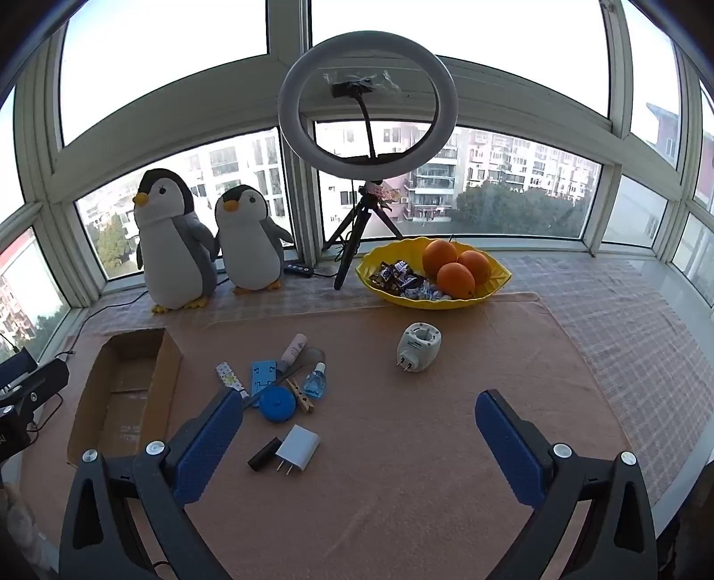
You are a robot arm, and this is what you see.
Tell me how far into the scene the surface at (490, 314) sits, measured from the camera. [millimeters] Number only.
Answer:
477
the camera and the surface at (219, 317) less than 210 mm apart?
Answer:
No.
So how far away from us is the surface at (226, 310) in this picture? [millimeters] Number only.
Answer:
509
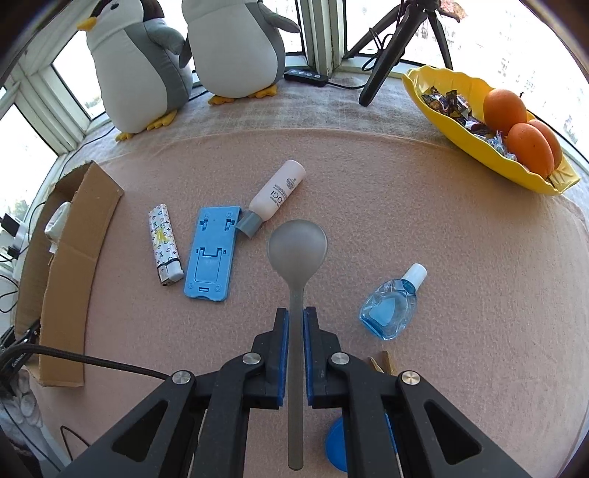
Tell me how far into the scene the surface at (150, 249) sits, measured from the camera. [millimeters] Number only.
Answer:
185
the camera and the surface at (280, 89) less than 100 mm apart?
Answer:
No.
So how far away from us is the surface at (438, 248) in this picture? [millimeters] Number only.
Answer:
153
